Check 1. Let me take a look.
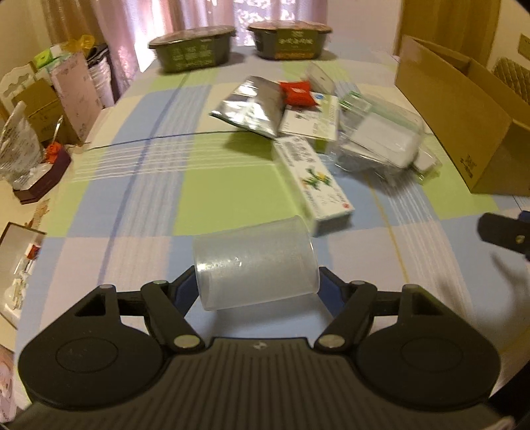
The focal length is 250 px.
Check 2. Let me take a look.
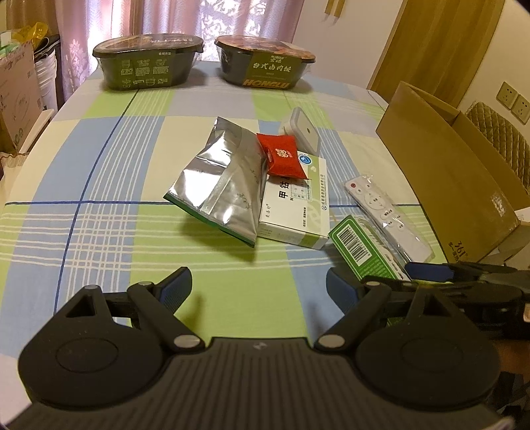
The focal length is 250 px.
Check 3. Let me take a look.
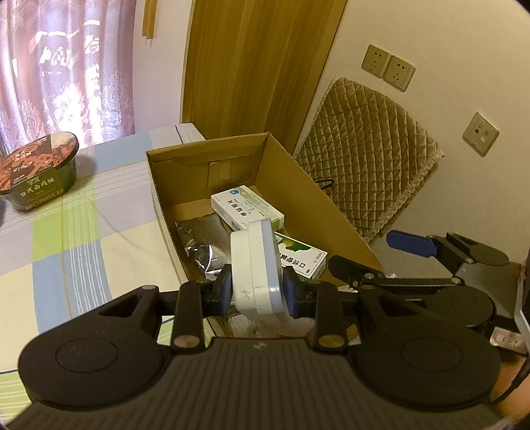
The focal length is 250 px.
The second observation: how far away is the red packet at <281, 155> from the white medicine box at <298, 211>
2.5in
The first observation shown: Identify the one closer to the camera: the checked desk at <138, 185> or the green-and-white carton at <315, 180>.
The green-and-white carton
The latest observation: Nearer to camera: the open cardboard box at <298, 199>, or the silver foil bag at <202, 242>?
The silver foil bag
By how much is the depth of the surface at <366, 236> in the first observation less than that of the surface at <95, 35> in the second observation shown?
24.4in
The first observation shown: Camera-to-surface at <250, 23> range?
18.2in
